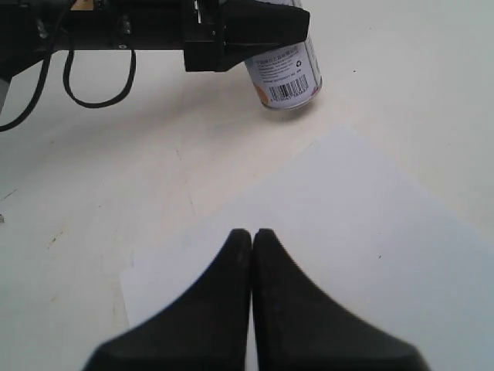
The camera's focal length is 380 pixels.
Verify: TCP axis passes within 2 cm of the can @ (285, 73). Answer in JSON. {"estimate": false}
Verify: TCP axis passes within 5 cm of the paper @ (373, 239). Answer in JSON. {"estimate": false}
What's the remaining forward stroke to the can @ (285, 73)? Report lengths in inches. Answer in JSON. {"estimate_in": 9.3}
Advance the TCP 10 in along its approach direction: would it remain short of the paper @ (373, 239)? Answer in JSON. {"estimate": false}
